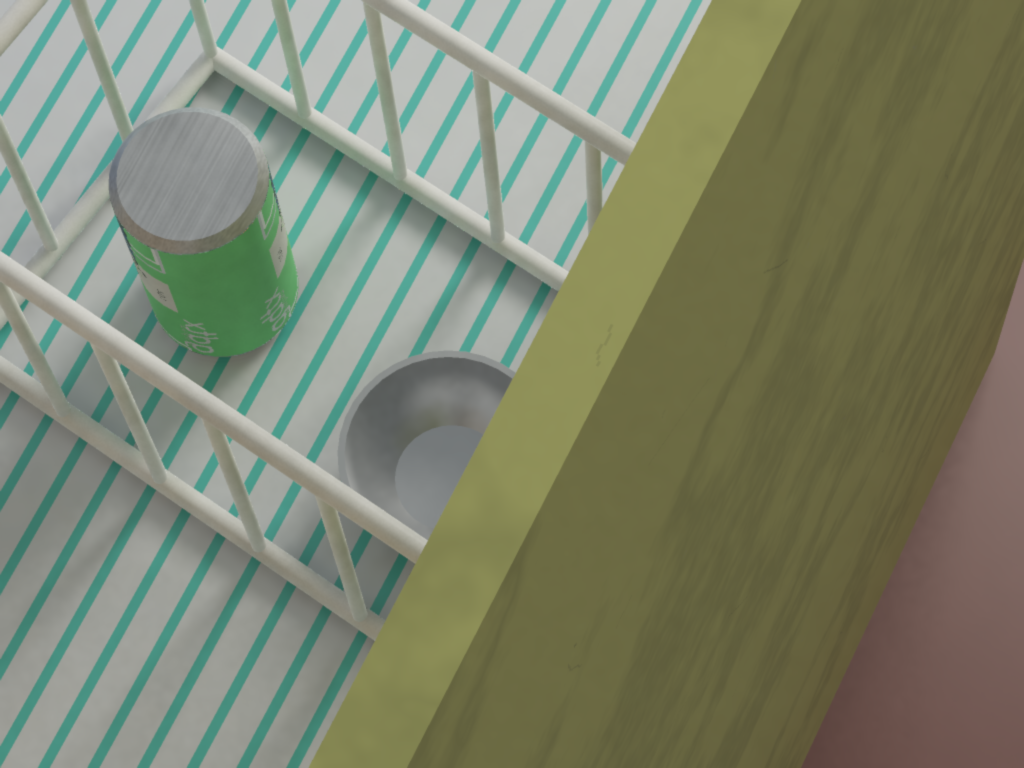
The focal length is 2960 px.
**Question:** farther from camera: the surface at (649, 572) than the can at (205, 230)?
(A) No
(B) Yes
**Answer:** A

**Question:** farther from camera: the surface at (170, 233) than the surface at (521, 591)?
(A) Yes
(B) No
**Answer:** A

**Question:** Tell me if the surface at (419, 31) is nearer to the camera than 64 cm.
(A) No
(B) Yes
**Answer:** A

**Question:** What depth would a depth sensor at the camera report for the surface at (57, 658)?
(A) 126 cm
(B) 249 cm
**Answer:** A

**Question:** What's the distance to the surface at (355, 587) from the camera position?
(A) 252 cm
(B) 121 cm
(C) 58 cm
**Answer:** B

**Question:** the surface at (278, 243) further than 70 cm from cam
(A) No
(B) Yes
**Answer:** B

